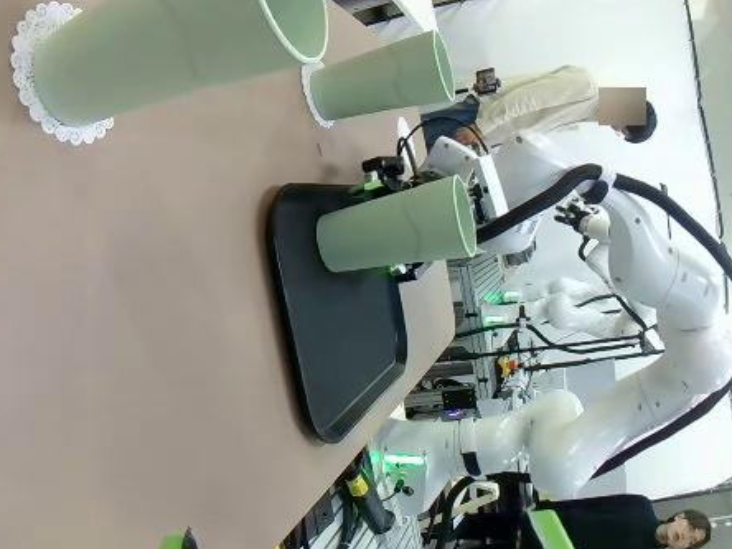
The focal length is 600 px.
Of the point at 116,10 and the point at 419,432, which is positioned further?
the point at 419,432

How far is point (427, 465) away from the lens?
1023mm

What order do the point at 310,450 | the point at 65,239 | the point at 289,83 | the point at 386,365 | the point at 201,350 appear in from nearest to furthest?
the point at 65,239
the point at 201,350
the point at 310,450
the point at 289,83
the point at 386,365

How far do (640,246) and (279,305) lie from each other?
1.627 feet

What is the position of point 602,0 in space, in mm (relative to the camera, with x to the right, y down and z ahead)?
(1418, -1685, 3192)

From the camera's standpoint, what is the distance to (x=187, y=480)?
1.255ft

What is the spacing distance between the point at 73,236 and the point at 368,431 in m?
0.52

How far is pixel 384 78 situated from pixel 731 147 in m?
4.44

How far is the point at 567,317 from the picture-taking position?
9.112 feet

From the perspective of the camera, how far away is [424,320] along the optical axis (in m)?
1.08

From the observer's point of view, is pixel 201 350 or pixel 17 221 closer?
pixel 17 221

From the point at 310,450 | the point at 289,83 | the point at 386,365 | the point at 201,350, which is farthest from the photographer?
the point at 386,365

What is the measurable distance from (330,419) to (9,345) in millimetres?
413

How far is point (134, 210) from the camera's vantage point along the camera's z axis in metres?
0.38

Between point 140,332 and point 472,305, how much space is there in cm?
227.1

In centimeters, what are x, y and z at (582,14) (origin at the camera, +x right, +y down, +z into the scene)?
(129.2, -159.2, 323.1)

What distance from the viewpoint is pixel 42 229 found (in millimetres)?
297

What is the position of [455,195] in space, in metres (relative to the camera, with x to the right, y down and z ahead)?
(0.089, -0.080, 0.591)

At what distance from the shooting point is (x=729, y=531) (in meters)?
3.90

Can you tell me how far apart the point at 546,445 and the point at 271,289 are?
61.4 cm

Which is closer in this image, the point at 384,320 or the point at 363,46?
the point at 384,320

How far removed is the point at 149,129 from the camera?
1.335 feet

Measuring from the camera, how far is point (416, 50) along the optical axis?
2.147 ft
